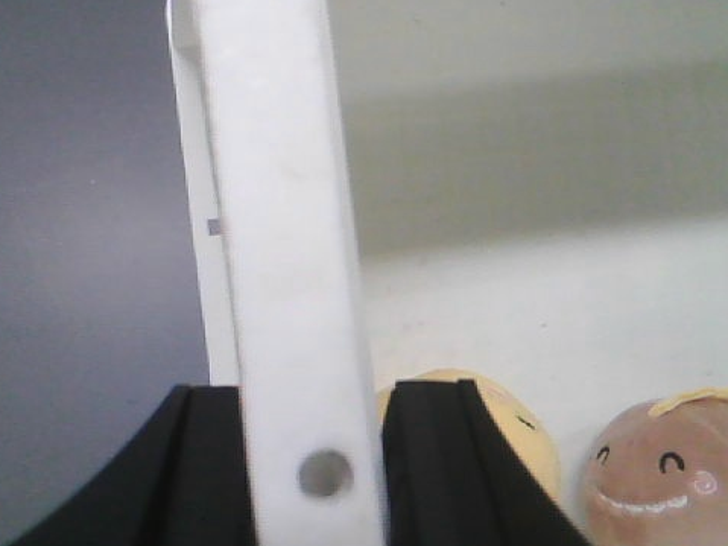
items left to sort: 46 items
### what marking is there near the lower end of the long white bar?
there's a round grey spot on it.

### Judge whether the reddish-brown toy seen at (x=707, y=498) lies more than 60 cm away from the camera. Return a boolean.
false

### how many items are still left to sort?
46 items

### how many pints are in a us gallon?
there are 8 pints in a us gallon.

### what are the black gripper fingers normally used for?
they're used for grabbing and holding things.

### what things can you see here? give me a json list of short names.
["white bar", "black gripper fingers", "yellow round toy", "reddish-brown round toy", "pale surface", "dark grey surface"]

### How far away does the cream-yellow toy seen at (x=525, y=429) sit from the point where this was shot (centimetres)?
Maybe 45.8 cm.

